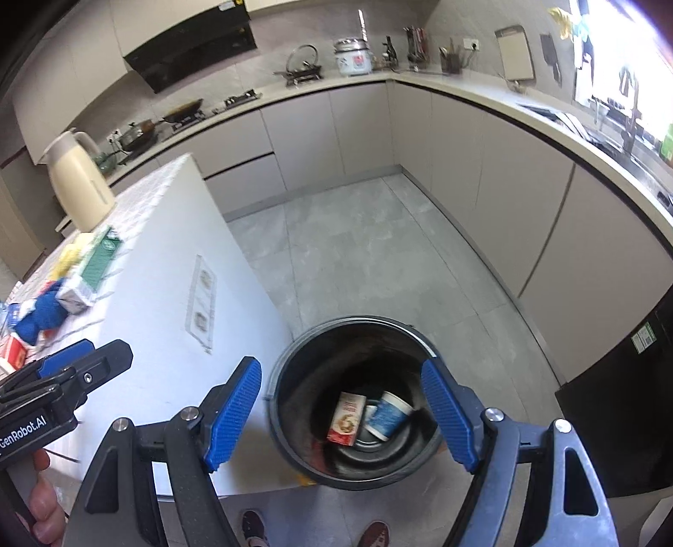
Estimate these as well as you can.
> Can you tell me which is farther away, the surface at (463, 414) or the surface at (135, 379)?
the surface at (135, 379)
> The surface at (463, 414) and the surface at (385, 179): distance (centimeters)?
200.0 cm
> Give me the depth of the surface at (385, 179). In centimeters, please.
188.7 cm
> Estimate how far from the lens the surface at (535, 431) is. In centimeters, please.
5.6 cm
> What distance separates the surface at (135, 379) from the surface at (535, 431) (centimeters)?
34.3 cm
